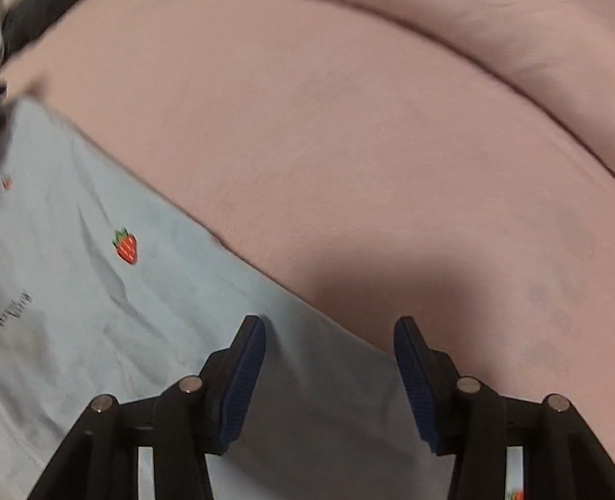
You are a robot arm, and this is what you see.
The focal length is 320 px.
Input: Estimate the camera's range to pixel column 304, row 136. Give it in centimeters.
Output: 18.4 cm.
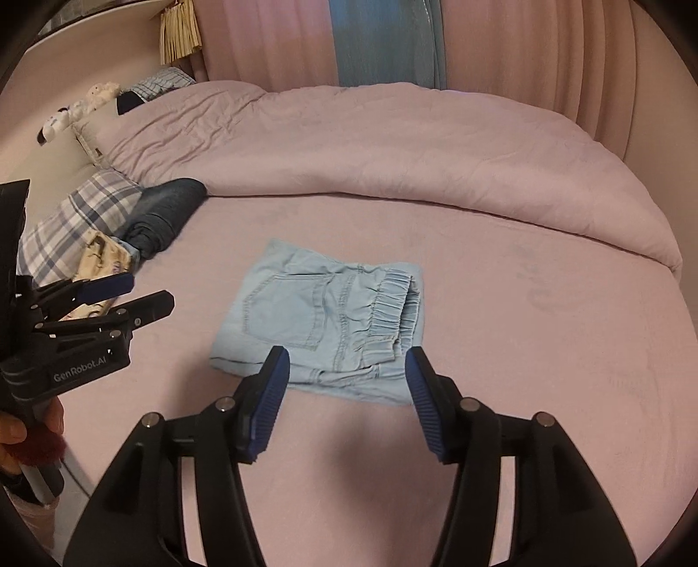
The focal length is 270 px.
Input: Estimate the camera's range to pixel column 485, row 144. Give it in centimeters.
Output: 46.6 cm.
